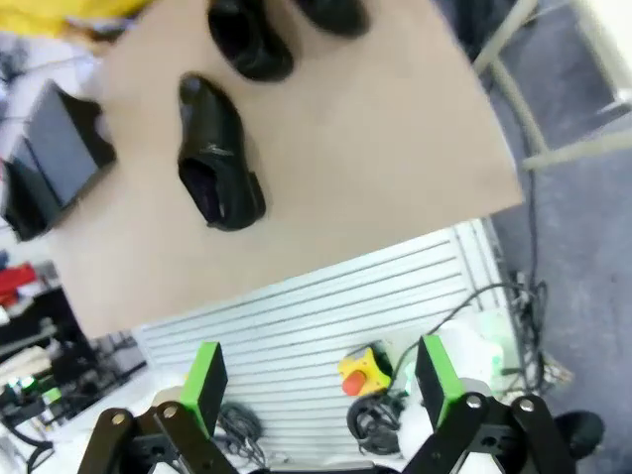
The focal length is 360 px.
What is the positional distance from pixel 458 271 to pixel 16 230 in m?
1.050

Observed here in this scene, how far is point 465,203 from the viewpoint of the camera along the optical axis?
1.416 feet

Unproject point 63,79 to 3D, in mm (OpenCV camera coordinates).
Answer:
(-1936, -1222, 2096)

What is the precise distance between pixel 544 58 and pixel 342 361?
1208mm

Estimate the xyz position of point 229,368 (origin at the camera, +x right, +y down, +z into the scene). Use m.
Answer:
(-0.228, 0.346, 0.888)

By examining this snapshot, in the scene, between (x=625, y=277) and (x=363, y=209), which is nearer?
(x=363, y=209)

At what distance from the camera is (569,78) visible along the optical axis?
96.6 cm

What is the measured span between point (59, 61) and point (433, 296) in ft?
10.125

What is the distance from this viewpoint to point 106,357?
101.70 inches

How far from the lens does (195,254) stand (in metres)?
0.643

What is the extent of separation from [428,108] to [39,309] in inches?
85.48

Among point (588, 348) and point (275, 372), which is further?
point (588, 348)

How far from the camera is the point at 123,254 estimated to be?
0.744 m

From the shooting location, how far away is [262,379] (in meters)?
0.848

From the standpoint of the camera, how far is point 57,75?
2133mm

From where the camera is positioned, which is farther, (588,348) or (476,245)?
(588,348)

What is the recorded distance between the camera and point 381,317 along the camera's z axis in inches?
26.36
